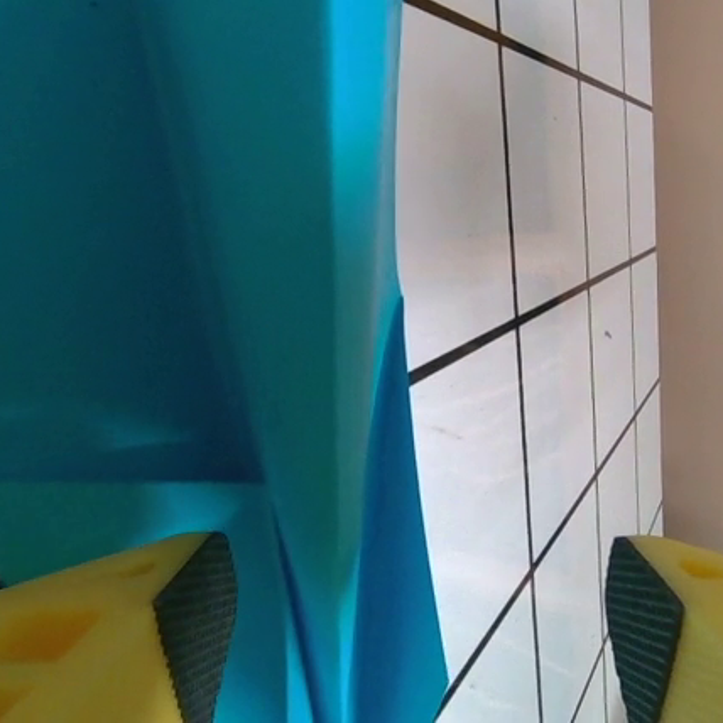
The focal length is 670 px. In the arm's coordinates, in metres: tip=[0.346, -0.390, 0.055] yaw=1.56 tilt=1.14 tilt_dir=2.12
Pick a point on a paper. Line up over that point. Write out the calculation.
Paper: at (127, 250)
Going straight down, the gripper lands at: (211, 527)
Offset right in the image: about -0.017 m
Offset up in the image: about 0.045 m
Image right, in the arm's axes = (cos(yaw), sin(yaw)) = (cos(1.56), sin(1.56)) = (0.011, 1.000)
Image up, in the arm's axes = (-sin(yaw), cos(yaw)) = (-1.000, 0.011)
Move = offset right * image right + offset up * image up = -0.017 * (0.011, 1.000) + 0.045 * (-1.000, 0.011) = (-0.045, -0.017) m
Target = tip + move = (0.346, -0.390) + (-0.045, -0.017) = (0.301, -0.407) m
Length of the move = sqrt((-0.045)^2 + (-0.017)^2) = 0.048 m
Lined up before the move (within 0.02 m)? 0.048 >= 0.02, so no
